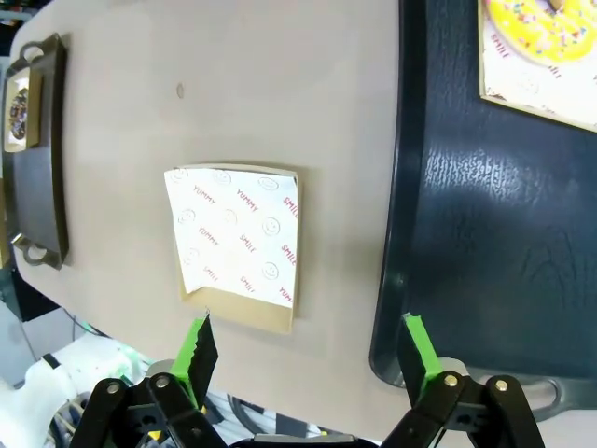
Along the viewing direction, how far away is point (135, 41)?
About 33.0 cm from the camera.
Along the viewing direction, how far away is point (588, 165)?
About 18.8 cm from the camera.
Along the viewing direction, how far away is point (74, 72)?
About 38.6 cm from the camera.
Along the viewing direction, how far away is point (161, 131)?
About 33.9 cm from the camera.
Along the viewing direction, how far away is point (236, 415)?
About 59.0 cm from the camera.
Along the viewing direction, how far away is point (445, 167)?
About 23.6 cm from the camera.
